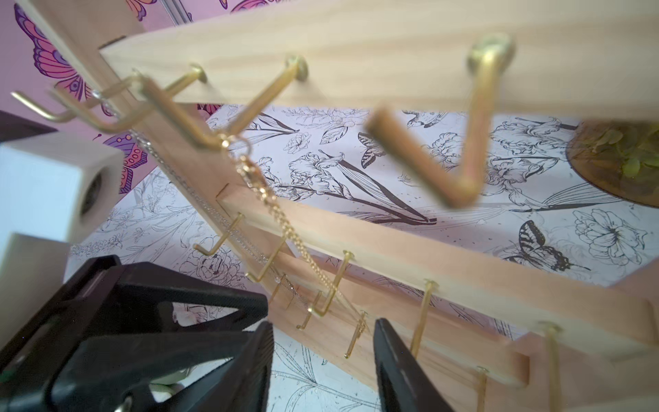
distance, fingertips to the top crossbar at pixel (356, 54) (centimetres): 9.4
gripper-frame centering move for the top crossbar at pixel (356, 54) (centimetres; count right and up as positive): (0.8, 9.3)
